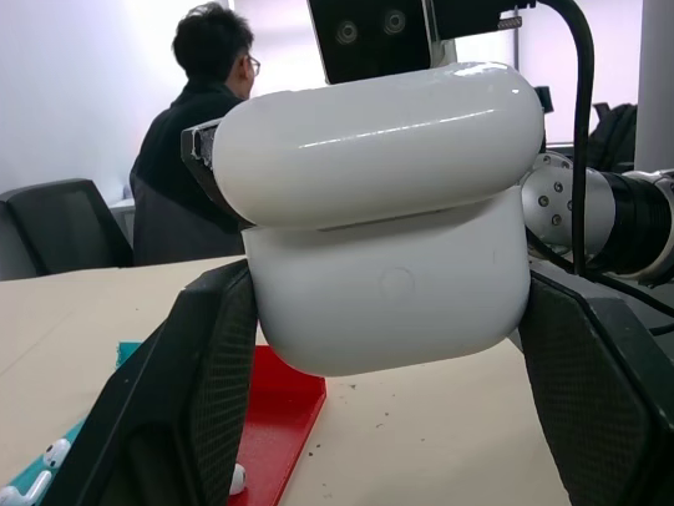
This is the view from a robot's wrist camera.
[request] In this image, is the surface at [667, 278] over 20 centimetres away from the camera? (Y/N)
[reply] Y.
[request] Between the surface at [8, 213] and the surface at [637, 343], which is further from where the shot was taken? Reply in plain English.
[reply] It's the surface at [8, 213].
[request] From where this photo was taken, how far away is the surface at [355, 338]? A rough figure will do. Reply in plain English.
[reply] About 9 centimetres.
[request] Distance of the surface at [274, 472] relative to the surface at [667, 278]? A rough figure will do. Reply in plain English.
[reply] Just about 25 centimetres.
[request] Could you check which is nearer to the camera, the surface at [274, 472] or the surface at [608, 330]? Reply in plain English.
[reply] The nearer one is the surface at [608, 330].
[request] What's the as-the-crow-flies distance from the surface at [637, 343] to the surface at [8, 213]? A rough figure will do. Reply in plain English.
[reply] About 126 centimetres apart.
[request] Depth to the surface at [542, 211], please. A rough figure will do. Reply in plain English.
[reply] That's 24 centimetres.
[request] So how far is the surface at [608, 330] from the surface at [355, 338]? A rough figure will do. Reply in plain English.
[reply] I'd say 4 centimetres.
